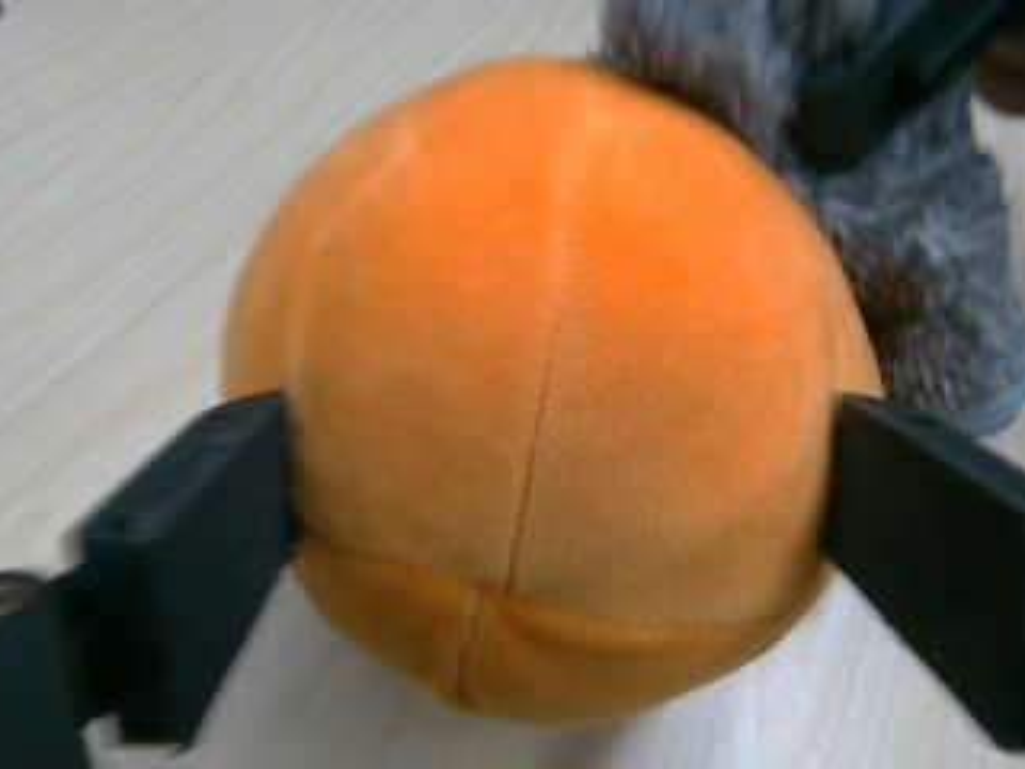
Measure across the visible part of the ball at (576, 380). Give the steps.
True size ≈ 7.7 cm
Edges: (295, 493), (840, 275)
Size in the image = √((840 − 295)² + (493 − 275)²) = 587 px
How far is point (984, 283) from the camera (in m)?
0.127
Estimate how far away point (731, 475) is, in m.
0.082
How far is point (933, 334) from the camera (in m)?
0.130
